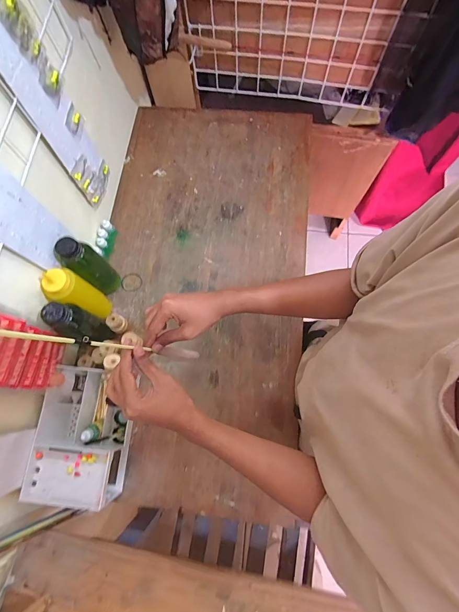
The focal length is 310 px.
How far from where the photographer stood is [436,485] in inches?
8.15

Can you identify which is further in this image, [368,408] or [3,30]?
[3,30]

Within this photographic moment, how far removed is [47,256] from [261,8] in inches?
28.07

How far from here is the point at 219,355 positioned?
0.675 meters

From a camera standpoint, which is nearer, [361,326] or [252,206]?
[361,326]

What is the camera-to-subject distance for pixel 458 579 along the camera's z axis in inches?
7.23

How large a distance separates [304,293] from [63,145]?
1.651ft

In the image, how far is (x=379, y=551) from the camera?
9.33 inches

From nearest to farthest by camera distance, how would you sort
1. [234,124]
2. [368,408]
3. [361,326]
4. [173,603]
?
[368,408], [361,326], [173,603], [234,124]

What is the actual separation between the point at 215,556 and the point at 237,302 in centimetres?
81.9

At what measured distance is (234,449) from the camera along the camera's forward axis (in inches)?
15.38

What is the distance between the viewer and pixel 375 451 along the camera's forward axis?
0.272m

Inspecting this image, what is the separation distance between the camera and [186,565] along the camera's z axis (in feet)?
1.624

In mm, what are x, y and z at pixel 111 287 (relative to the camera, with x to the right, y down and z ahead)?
(-272, -43, 708)

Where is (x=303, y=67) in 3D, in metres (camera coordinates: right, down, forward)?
(0.190, -0.614, 0.790)

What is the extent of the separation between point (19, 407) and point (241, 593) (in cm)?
46.8

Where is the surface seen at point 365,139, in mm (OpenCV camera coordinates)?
(425, -520, 962)

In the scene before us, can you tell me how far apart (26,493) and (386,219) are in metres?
1.682

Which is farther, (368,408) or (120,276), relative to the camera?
(120,276)

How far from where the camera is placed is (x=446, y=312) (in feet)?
0.772

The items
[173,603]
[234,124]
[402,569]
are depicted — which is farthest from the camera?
[234,124]

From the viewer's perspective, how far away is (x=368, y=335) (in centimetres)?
33.0

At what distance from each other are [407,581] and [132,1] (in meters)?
0.882
